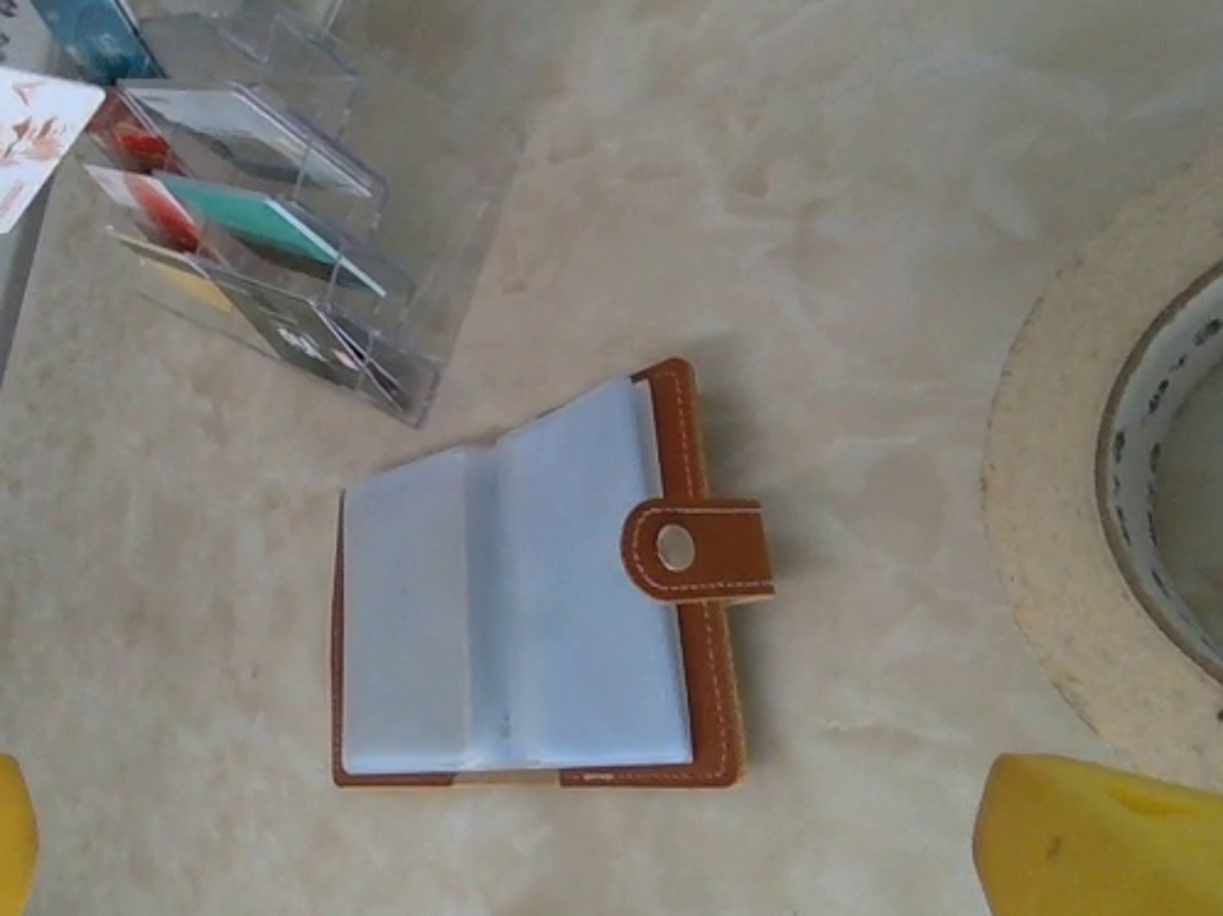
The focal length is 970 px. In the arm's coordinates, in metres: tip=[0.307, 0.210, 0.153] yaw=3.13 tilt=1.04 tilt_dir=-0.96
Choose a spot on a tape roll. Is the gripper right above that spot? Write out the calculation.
Tape roll: pixel (1165, 480)
Going straight down, the gripper lands at: (1006, 779)
Gap right in the image ≈ 0.037 m
Gap up in the image ≈ 0.053 m
Image right, in the arm's axes = (cos(yaw), sin(yaw)) = (cos(3.13), sin(3.13)) = (-1.000, 0.012)
Image up, in the arm's axes = (-sin(yaw), cos(yaw)) = (-0.012, -1.000)
Move = gap right × image right + gap up × image up = 0.037 × (-1.000, 0.012) + 0.053 × (-0.012, -1.000) = (-0.038, -0.053) m
Goal = tip + move = (0.307, 0.210) + (-0.038, -0.053) = (0.269, 0.157) m
Length of the move = √((-0.038)² + (-0.053)²) = 0.065 m
Lined up (within 0.02 m)? 0.065 ≥ 0.02, so no
